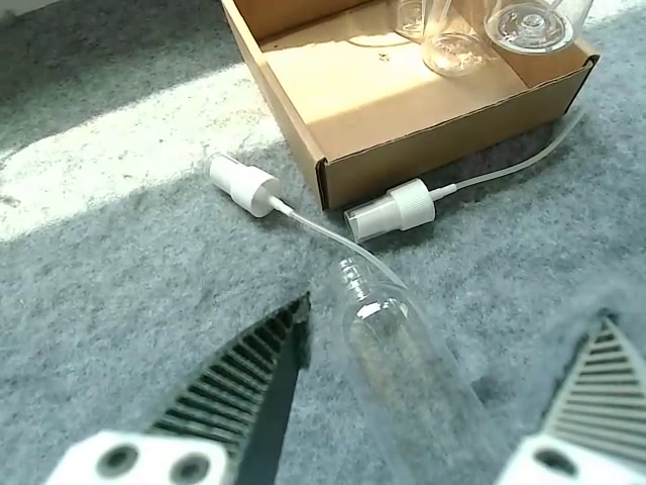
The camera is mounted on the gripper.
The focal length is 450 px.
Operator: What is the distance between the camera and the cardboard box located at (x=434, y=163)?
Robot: approx. 245 millimetres
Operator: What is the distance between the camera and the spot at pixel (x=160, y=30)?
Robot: approx. 331 millimetres
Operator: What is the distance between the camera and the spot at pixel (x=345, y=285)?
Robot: approx. 225 millimetres
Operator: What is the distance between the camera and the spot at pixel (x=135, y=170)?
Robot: approx. 272 millimetres
